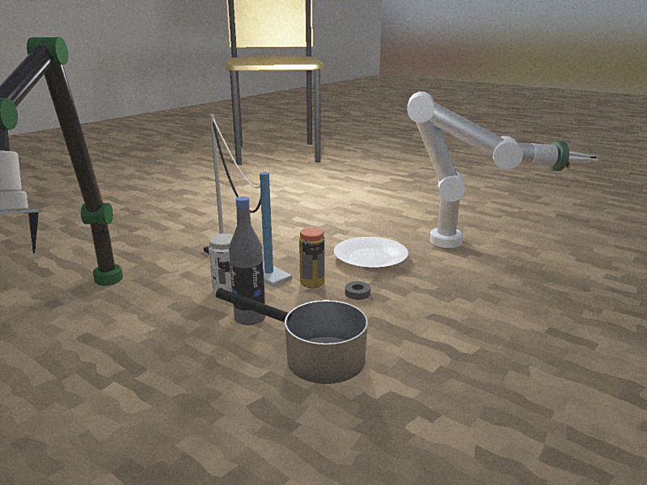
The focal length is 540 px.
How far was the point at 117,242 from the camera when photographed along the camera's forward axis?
5.670 feet

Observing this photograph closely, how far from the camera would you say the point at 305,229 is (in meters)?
1.42

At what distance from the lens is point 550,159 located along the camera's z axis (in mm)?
1498

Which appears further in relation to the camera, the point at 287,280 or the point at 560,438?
the point at 287,280

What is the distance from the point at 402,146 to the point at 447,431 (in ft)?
7.08

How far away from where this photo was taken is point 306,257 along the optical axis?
140.1 centimetres

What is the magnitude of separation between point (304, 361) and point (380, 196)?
1.20 m

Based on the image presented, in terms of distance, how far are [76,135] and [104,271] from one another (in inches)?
14.91

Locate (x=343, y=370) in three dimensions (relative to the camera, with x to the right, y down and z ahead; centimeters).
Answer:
(3.9, 25.3, 106.6)

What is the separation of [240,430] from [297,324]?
28.2 cm

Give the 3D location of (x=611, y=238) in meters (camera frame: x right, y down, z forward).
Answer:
(0.928, -0.012, 1.744)

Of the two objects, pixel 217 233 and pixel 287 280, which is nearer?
pixel 287 280

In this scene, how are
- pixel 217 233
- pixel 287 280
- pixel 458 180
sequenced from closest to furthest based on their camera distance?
pixel 287 280, pixel 458 180, pixel 217 233

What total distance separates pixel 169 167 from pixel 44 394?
164.0cm

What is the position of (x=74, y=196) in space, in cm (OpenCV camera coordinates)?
(-99.2, -18.2, 214.8)

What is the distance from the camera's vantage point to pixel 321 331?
121.1 centimetres

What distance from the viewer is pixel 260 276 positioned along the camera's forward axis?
124.0 centimetres

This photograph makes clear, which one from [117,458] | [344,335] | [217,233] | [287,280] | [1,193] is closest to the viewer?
[117,458]

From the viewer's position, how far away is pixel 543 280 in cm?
147.6

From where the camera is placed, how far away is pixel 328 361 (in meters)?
1.05

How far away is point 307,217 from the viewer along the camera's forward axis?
6.319 feet

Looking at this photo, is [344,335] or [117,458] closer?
[117,458]

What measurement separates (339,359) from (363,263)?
0.55m
